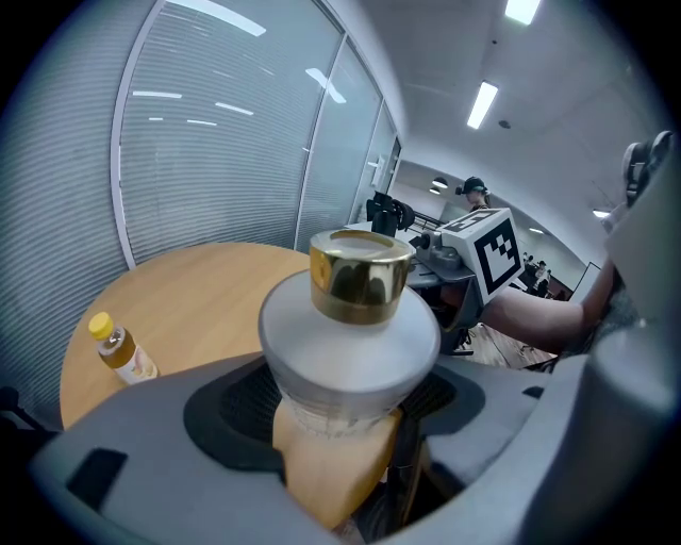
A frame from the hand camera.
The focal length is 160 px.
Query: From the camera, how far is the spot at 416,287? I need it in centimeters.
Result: 13.4 centimeters
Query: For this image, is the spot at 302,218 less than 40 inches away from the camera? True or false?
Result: false
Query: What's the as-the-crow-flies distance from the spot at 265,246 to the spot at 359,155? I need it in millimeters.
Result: 1610 millimeters
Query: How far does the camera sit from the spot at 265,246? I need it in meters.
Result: 0.768 meters
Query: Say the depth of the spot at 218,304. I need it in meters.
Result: 0.388 meters
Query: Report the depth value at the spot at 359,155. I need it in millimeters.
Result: 1616 millimeters
